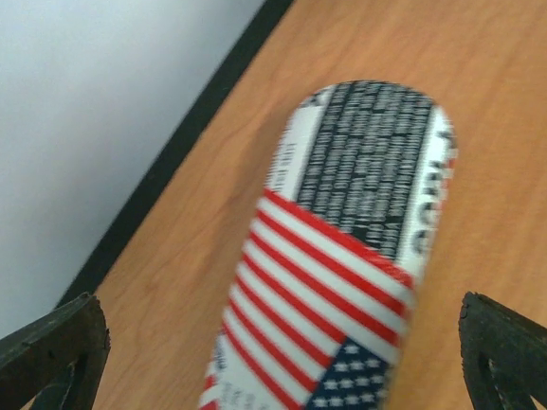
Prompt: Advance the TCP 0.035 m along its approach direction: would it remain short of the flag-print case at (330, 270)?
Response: No.

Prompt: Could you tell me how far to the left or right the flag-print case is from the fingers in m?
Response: Right 0.015 m.

